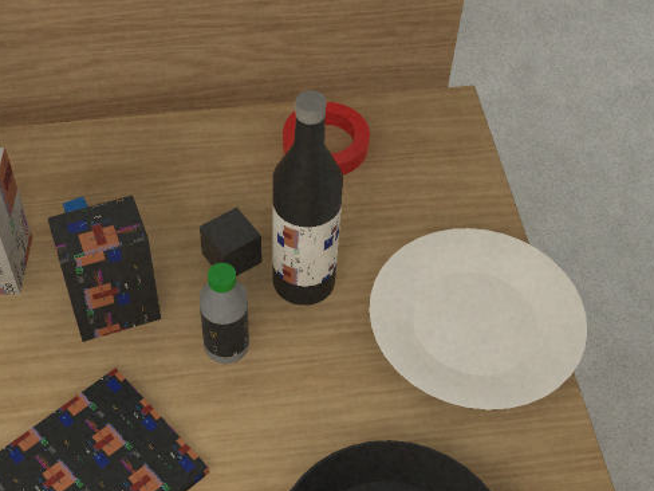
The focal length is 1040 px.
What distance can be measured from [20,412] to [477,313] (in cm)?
53.8

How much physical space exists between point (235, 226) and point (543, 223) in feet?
3.978

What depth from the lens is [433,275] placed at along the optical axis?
126.2 cm

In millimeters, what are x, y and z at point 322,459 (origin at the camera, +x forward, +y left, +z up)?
(1065, 5, -221)

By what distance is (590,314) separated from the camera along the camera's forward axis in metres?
2.155

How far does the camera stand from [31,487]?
1.066m

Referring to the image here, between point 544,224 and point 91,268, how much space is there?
1407 millimetres

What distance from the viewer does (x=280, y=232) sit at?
114.3cm

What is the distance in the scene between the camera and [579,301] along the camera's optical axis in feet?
4.031

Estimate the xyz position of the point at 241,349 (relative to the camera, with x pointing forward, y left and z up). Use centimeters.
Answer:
(117.1, 9.7, -11.8)

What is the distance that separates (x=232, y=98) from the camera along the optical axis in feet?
5.255

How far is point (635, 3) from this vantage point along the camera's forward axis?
9.068 feet

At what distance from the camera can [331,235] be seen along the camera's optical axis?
114.8 cm
